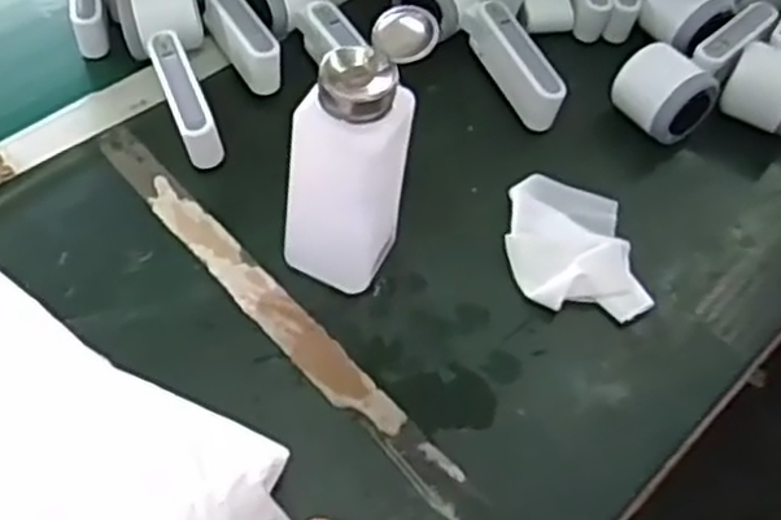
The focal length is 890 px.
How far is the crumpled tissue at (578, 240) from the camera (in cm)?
58.3
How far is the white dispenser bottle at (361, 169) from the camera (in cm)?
51.1
